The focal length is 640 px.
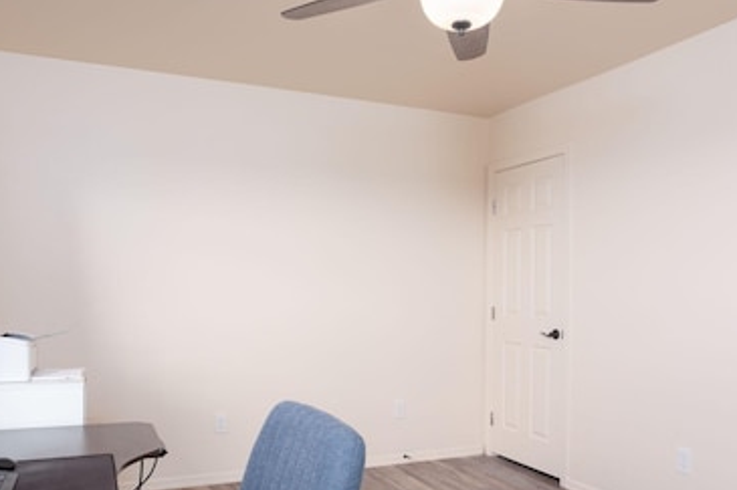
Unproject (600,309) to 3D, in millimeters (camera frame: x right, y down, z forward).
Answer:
(1310, 373, 3607)

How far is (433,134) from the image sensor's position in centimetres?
452

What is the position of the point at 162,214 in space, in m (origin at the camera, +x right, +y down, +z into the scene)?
(-1.20, -0.17, 3.71)

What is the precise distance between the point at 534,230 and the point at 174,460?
2.64 meters

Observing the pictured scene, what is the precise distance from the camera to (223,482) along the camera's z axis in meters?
3.70

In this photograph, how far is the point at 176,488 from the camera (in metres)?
3.58

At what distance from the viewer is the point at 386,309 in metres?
4.27

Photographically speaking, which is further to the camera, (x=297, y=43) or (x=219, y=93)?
(x=219, y=93)

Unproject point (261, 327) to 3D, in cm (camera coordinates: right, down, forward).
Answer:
(-66, 52, 390)

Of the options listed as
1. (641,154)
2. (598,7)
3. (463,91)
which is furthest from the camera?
(463,91)

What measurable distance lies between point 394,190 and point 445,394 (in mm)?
1458

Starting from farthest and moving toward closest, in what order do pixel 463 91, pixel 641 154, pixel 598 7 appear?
1. pixel 463 91
2. pixel 641 154
3. pixel 598 7

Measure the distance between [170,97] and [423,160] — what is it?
1697mm

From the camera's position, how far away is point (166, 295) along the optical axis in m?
3.68

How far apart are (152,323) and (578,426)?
2552mm

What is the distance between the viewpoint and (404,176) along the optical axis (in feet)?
14.4

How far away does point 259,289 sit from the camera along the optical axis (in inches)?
154

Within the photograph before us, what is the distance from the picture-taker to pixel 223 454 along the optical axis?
3737 millimetres

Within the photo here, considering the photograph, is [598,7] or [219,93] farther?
[219,93]

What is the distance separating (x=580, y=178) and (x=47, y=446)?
3.12m

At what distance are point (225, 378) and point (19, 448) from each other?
2011mm

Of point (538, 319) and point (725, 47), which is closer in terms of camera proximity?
point (725, 47)

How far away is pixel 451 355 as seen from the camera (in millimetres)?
4454
